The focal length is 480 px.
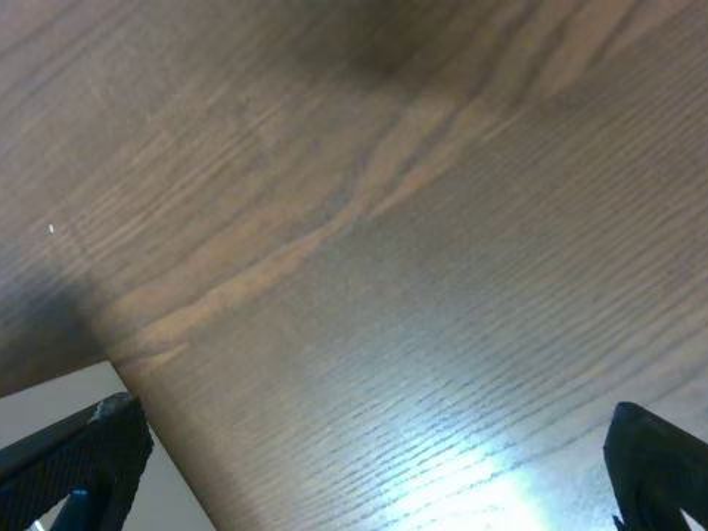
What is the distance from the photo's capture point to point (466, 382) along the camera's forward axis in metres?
0.268

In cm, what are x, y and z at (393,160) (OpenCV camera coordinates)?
(2.2, -6.0, 27.0)

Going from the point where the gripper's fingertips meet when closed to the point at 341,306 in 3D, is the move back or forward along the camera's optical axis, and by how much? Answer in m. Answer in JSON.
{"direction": "forward", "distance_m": 0.187}

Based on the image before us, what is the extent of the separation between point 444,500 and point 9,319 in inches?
12.33

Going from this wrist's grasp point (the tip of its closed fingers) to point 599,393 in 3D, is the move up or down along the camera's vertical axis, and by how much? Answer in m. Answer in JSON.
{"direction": "down", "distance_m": 0.034}

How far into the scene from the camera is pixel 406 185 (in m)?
0.269

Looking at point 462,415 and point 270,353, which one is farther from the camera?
point 270,353

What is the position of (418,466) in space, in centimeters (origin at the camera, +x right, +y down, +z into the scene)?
(3.8, 11.7, 27.7)

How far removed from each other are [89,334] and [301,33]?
0.236m

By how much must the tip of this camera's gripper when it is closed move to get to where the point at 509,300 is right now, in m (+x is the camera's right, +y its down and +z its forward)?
(0.083, -0.015, 0.165)

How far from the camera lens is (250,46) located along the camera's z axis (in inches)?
11.23

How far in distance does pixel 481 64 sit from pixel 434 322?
0.472ft

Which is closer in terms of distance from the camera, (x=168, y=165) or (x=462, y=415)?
(x=462, y=415)

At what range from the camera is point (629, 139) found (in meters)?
0.241

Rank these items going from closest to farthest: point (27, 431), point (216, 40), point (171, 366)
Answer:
point (27, 431)
point (216, 40)
point (171, 366)

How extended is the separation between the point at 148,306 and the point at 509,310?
22.3 centimetres

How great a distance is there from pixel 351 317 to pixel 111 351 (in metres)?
0.165

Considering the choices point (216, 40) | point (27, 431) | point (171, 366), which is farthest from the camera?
point (171, 366)

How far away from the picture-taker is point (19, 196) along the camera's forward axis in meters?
0.329

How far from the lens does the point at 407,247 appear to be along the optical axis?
27.1 cm

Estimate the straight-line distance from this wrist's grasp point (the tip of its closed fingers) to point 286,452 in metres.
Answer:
0.221

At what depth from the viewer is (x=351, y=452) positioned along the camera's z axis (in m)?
0.286

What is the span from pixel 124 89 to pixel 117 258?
0.354 ft

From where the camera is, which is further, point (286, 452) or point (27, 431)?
point (286, 452)

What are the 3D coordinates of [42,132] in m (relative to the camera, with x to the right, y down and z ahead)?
(-0.207, -0.089, 0.322)

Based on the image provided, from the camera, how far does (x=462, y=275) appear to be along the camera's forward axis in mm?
265

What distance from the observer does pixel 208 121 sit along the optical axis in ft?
0.965
